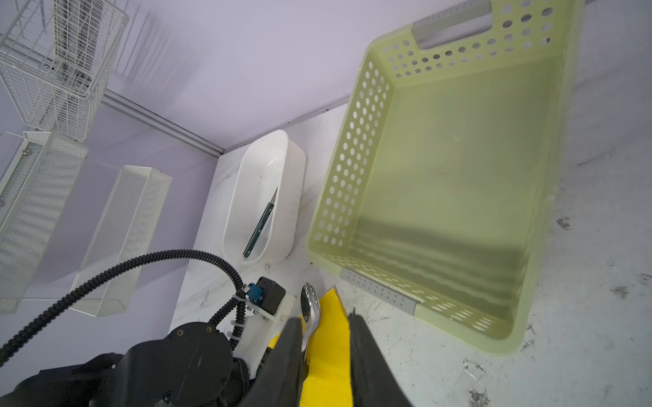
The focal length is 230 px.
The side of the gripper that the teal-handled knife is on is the left.
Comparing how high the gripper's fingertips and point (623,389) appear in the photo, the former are higher.
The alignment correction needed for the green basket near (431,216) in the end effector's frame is 0.135 m right and 0.057 m down.
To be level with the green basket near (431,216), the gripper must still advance 0.173 m.
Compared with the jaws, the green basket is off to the right.
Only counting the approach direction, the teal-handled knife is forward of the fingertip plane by 0.319 m.
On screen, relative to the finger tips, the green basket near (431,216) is higher.
